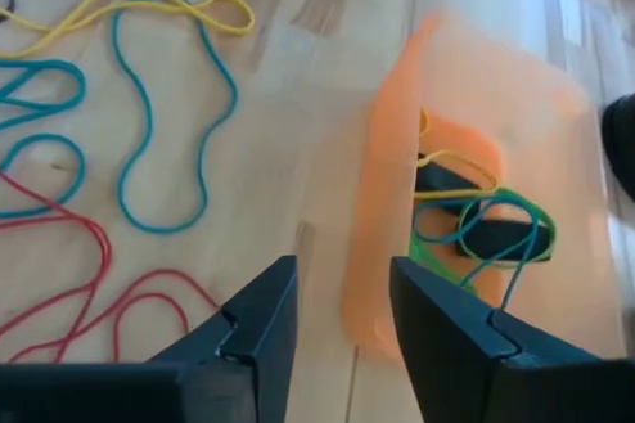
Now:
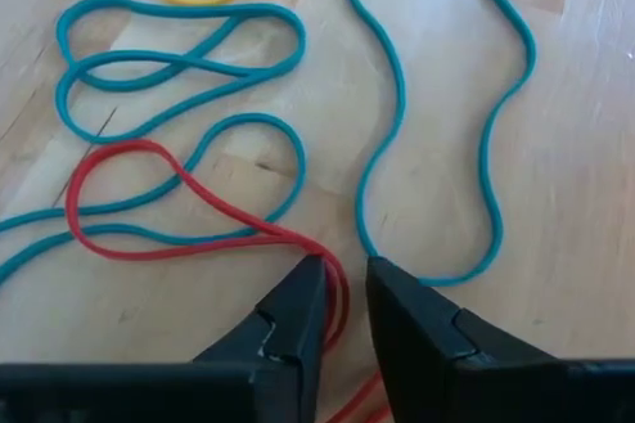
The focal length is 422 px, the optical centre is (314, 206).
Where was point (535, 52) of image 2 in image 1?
[237, 96]
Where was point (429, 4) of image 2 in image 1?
[172, 64]
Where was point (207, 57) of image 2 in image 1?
[11, 96]
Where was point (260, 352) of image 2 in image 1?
on the gripper
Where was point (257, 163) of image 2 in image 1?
[52, 165]
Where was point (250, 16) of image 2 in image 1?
[43, 68]
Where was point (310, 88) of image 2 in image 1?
[88, 117]
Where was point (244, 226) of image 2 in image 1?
[43, 205]
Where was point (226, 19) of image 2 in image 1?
[25, 70]
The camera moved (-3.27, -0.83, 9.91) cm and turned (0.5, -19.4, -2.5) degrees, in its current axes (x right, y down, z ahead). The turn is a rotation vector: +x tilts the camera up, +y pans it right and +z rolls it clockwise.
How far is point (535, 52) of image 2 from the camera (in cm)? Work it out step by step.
Same point in image 1: (237, 96)
Lens distortion: small
Without the rotation = (237, 96) rotated by (-0.5, 19.4, 2.5) degrees = (386, 100)
Shift in x = 386 − 535 = -149 px
Pixels from centre = 386 − 314 = 72 px
Depth = (focal length × move right − pixels from centre × move ahead) / shift = (422 × (-3.27) − 72 × 9.91) / (-149) = (-1379.94 − 713.52) / (-149) = -2093.46 / (-149) = 14.1 cm
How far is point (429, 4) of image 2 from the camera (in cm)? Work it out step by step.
Same point in image 1: (172, 64)
Lens distortion: small
Without the rotation = (172, 64) rotated by (-0.5, 19.4, 2.5) degrees = (326, 72)
Shift in x = 326 − 429 = -103 px
Pixels from centre = 326 − 314 = 12 px
Depth = (focal length × move right − pixels from centre × move ahead) / shift = (422 × (-3.27) − 12 × 9.91) / (-103) = (-1379.94 − 118.92) / (-103) = -1498.86 / (-103) = 14.6 cm
